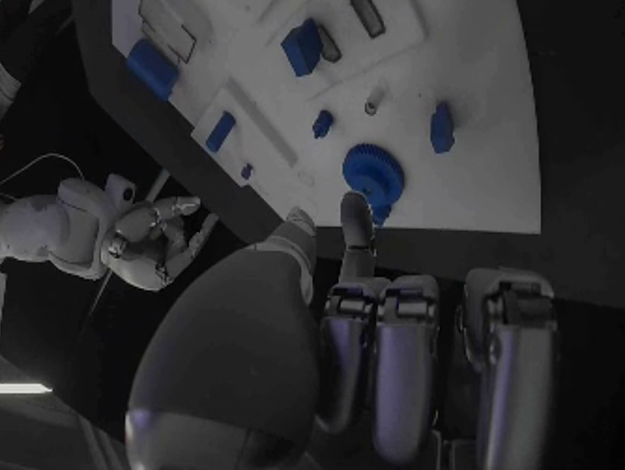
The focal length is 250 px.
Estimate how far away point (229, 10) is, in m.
0.160
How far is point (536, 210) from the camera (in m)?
0.151
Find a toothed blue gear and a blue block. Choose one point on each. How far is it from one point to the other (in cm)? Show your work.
Toothed blue gear: pixel (369, 169), depth ≈ 21.3 cm
Blue block: pixel (302, 47), depth ≈ 13.1 cm
Difference across the image ≈ 6.8 cm
Depth difference = 21.3 - 13.1 = 8.2 cm
Distance = √(difference across the image² + depth difference²) = √(6.8² + 8.2²) = 10.7 cm
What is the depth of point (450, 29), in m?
0.105
